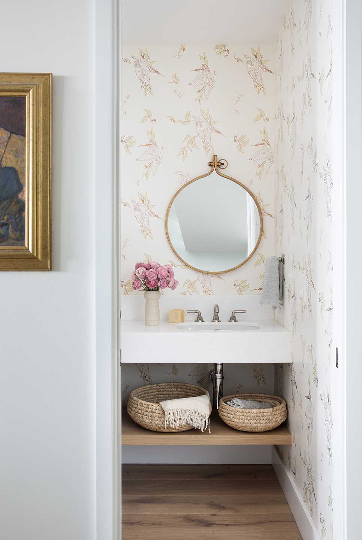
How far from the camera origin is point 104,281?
142cm

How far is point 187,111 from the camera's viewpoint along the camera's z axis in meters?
2.93

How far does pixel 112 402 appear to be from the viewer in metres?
1.42

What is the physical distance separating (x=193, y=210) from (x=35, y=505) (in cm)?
200

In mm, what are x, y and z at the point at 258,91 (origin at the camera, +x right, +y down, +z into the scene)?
(510, -1182, 2920)

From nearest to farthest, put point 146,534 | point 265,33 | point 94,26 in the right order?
point 94,26 → point 146,534 → point 265,33

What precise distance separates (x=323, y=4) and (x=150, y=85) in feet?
4.65

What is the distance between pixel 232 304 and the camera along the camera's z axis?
2.93m

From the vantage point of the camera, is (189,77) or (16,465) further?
(189,77)

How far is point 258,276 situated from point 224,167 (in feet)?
2.49

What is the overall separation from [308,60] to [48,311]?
160cm

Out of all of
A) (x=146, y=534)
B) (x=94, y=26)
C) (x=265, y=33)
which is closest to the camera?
(x=94, y=26)

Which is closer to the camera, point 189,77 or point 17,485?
point 17,485

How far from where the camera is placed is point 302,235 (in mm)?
2141

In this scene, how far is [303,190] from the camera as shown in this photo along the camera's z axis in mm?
2139

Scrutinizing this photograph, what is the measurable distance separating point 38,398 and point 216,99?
226 cm

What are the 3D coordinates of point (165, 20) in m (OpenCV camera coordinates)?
(-0.09, -1.48, 2.62)

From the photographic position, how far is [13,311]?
1.43 metres

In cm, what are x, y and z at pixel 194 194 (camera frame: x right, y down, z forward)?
(9, -51, 294)

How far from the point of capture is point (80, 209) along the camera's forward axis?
4.70 feet

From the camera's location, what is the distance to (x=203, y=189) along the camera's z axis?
2.94 metres

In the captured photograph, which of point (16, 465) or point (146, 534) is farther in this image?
point (146, 534)

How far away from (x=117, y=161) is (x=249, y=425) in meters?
1.61
